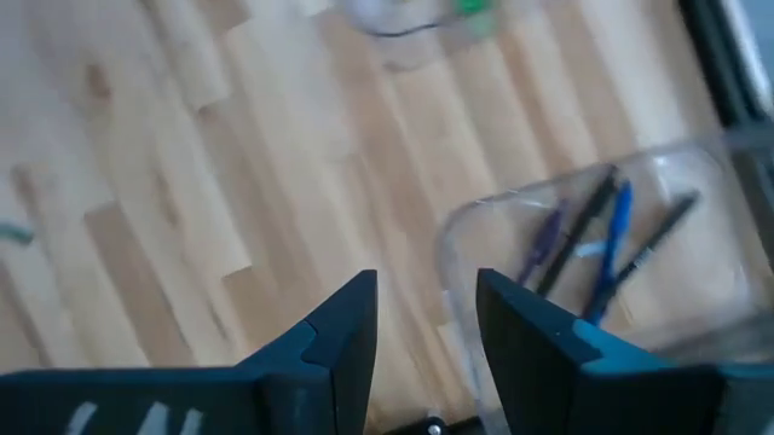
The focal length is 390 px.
Operator: The slim dark pen seen at column 602, row 193, left or right of the fingertips, and how much in millimeters?
Robot: 163 millimeters to the right
